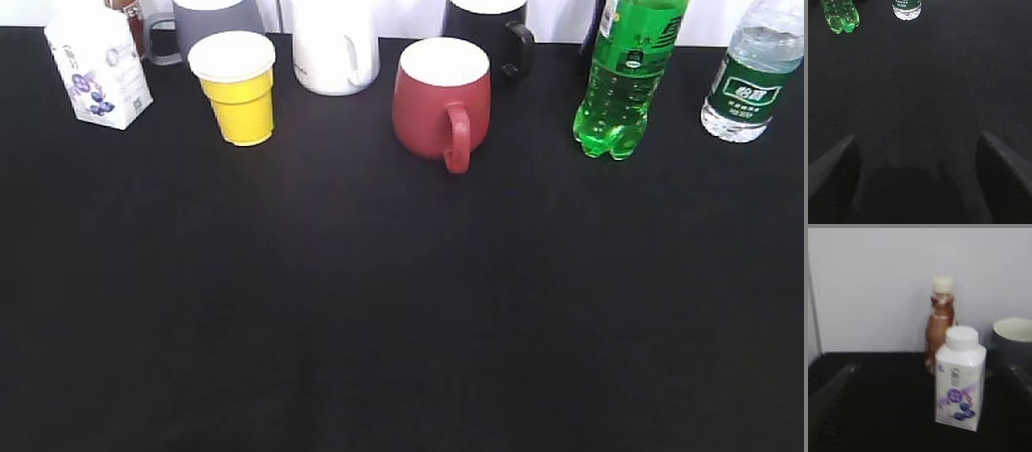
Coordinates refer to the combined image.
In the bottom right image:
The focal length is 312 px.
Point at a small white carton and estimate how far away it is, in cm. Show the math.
Position in the image: (959, 379)
Edge pixels: (955, 427), (962, 325)
Size in pixels = √((962 - 955)² + (427 - 325)²) = 102 px
Real size ≈ 13.1 cm
Depth = focal length · real size / size in pixels = 312 · 13.1 / 102 = 40.1 cm
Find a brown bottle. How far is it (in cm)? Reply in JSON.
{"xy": [940, 323], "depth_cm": 51.0}
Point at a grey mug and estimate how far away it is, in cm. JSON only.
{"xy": [1018, 343], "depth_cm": 48.3}
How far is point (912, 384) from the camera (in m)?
0.501
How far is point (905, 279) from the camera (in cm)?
58.2
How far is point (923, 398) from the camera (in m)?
0.468
